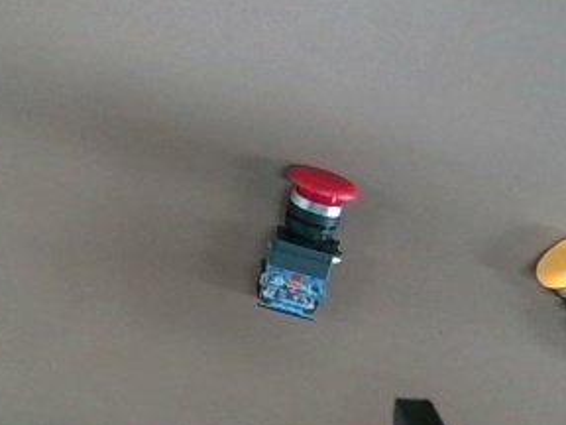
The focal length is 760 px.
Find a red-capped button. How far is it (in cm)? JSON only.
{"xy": [321, 185], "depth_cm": 40.4}
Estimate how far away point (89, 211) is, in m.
0.439
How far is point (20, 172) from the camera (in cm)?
43.7
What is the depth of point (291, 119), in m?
0.426
